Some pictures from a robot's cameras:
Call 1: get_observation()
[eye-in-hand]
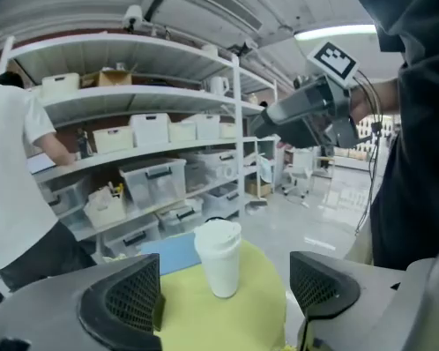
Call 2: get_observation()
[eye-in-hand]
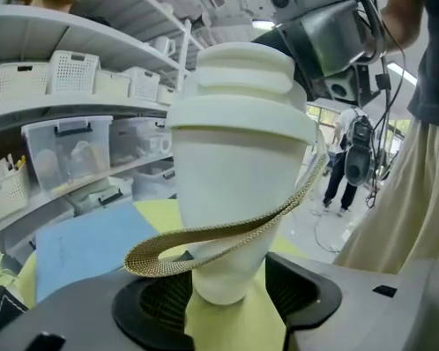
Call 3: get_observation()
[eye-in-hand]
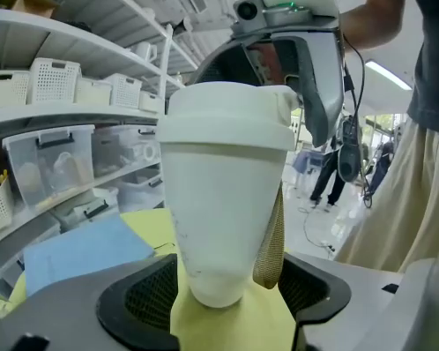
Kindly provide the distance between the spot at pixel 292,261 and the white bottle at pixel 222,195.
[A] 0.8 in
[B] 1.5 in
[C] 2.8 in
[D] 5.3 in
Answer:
C
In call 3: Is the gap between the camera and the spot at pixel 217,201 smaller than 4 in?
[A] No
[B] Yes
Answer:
B
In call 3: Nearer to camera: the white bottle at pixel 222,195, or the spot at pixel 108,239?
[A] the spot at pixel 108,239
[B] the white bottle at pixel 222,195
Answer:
B
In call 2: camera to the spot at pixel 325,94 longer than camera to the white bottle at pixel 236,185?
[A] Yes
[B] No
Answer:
A
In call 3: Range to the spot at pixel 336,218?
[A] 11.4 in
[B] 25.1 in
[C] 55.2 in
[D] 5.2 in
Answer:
C
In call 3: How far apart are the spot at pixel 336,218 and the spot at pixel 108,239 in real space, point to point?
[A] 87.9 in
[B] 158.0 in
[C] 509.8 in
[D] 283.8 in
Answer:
A
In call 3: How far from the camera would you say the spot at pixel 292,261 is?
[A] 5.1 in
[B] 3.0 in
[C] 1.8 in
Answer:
B
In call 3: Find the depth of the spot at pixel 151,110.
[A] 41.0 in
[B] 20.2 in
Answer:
A
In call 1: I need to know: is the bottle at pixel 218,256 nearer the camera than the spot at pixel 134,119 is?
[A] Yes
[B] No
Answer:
A
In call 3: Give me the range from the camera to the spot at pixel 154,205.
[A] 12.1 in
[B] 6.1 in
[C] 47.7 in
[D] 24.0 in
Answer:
C
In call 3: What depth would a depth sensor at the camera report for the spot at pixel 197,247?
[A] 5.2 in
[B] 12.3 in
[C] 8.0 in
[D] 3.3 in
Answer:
D
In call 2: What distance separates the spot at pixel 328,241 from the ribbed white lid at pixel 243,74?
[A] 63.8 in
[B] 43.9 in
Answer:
A
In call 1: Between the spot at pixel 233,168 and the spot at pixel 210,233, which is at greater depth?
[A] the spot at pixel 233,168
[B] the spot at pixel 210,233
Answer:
A
